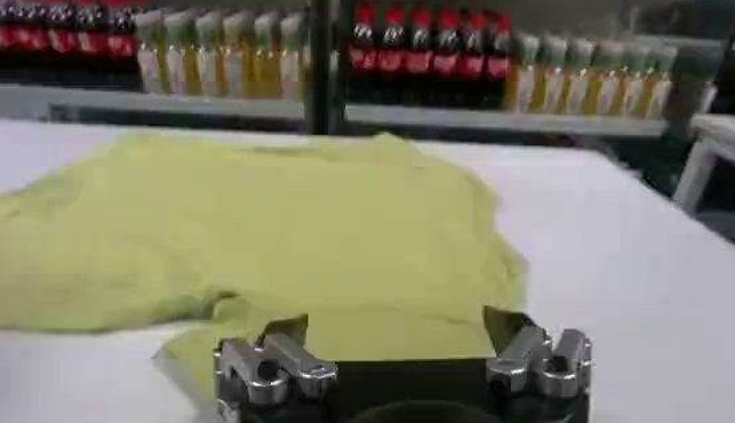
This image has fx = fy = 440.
Relative to the camera, the spot at x=491, y=252 sits at a depth of 379mm.
Relative to the camera, the spot at x=388, y=28 sits at a depth of 1026mm.
Relative to the camera, the spot at x=22, y=184 sits at a depth of 461mm.
